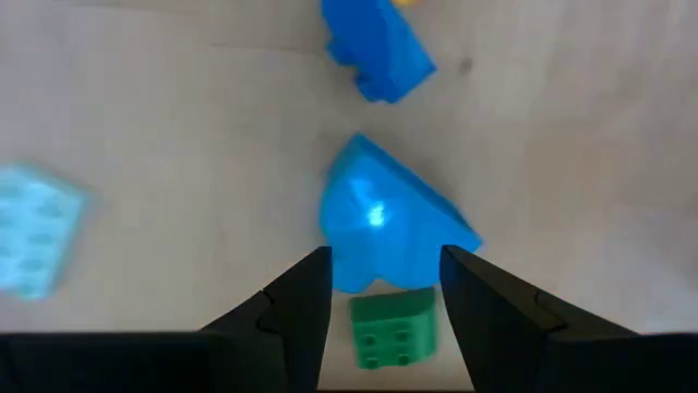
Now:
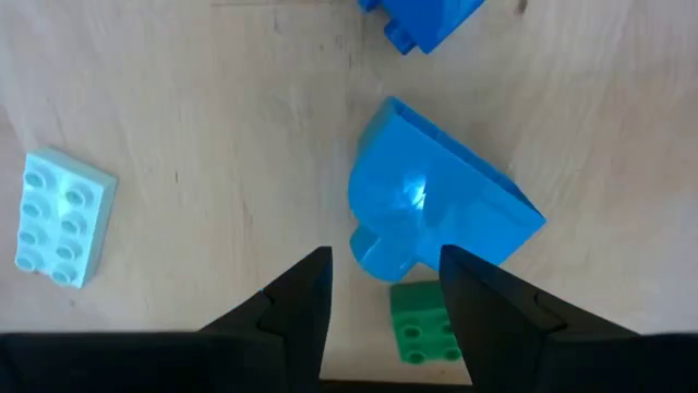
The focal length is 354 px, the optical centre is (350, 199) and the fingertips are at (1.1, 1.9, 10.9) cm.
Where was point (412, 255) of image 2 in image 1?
[373, 270]
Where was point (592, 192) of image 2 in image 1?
[518, 220]
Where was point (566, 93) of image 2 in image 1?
[501, 137]
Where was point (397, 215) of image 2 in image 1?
[362, 234]
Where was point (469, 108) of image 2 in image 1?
[424, 144]
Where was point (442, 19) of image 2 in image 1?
[404, 77]
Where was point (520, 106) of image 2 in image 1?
[465, 146]
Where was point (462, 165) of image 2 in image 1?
[417, 195]
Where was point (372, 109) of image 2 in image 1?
[341, 143]
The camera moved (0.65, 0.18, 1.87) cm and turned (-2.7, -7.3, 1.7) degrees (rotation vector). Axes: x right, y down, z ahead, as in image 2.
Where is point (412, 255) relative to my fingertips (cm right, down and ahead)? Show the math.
Match in image 1: (373, 270)
Lens distortion: small
Without the rotation = (373, 270) rotated by (2.7, 7.3, -1.7) degrees = (420, 252)
Disparity in x = 420 - 412 = 8 px, too small to triangulate
Estimated depth: about 12.6 cm
Right of the camera = (x - centre x) * depth / focal length = (412 - 350) * 12.6 / 354 = 2.2 cm
Down from the camera = (y - centre y) * depth / focal length = (255 - 199) * 12.6 / 354 = 2.0 cm
Offset = (right, down, depth) - fingertips = (2.2, 2.0, 12.6) - (1.1, 1.9, 10.9) = (1.1, 0.1, 1.7) cm
Between the fingers? no
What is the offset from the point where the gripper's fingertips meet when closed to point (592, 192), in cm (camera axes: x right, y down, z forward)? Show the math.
Match in image 1: (518, 220)
Lens distortion: small, but the shift is too small to rely on once the turn is undone
Estimated depth: about 14.4 cm
Right of the camera: about 10.0 cm
Down from the camera: about -0.3 cm
Offset = (right, down, depth) - fingertips = (10.0, -0.3, 14.4) - (1.1, 1.9, 10.9) = (8.9, -2.2, 3.5) cm
Between the fingers? no
